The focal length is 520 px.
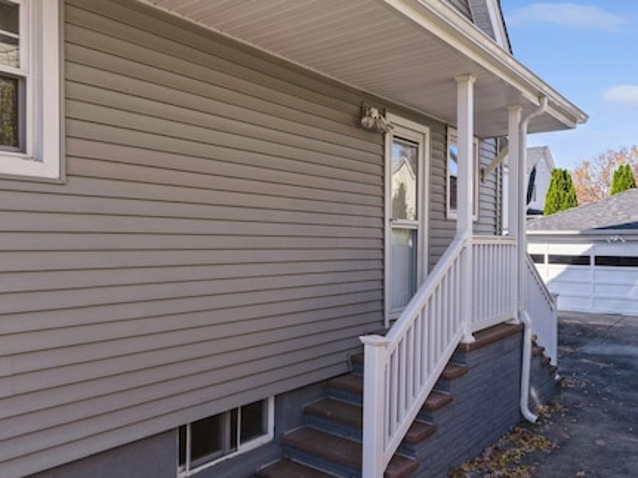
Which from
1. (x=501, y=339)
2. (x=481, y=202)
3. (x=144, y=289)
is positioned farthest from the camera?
(x=481, y=202)

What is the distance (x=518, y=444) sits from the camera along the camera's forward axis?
4.86 m

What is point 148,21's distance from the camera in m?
3.22

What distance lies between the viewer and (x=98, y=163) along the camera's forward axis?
2958 millimetres

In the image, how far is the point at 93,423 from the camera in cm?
294

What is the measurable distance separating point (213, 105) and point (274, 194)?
0.82m

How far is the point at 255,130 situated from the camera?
3.90m

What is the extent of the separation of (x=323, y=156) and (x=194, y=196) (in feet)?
4.76

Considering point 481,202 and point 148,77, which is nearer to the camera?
point 148,77

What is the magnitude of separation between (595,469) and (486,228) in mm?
3812

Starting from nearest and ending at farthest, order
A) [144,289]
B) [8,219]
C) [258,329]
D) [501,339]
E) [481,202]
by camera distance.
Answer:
1. [8,219]
2. [144,289]
3. [258,329]
4. [501,339]
5. [481,202]

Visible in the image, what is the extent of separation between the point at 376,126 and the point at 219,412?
117 inches

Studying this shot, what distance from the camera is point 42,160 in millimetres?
2718

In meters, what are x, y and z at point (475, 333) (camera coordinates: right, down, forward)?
(1.45, 0.87, 4.78)

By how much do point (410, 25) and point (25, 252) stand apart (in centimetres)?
267

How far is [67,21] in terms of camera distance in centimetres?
283

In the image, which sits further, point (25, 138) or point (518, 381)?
point (518, 381)

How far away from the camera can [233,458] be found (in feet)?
12.6

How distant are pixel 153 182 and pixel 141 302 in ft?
2.37

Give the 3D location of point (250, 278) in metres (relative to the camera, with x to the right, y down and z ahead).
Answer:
(-0.49, 0.29, 3.84)

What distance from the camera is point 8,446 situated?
2.61 meters

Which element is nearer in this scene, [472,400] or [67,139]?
[67,139]

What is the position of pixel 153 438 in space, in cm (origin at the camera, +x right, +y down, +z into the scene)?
(-103, 124, 328)
